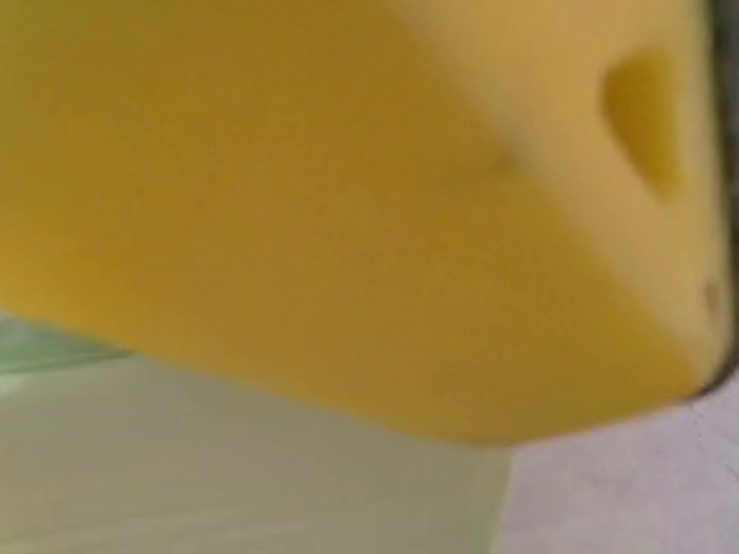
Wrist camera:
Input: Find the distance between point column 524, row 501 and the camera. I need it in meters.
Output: Approx. 0.157 meters.
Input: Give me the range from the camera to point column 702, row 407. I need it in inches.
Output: Approx. 6.7 inches.
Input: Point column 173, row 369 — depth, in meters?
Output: Approx. 0.060 meters.
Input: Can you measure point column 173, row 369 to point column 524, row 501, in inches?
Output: Approx. 4.2 inches.
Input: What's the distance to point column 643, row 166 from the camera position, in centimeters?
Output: Approx. 3.9 centimeters.
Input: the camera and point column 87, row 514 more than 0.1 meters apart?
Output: No.
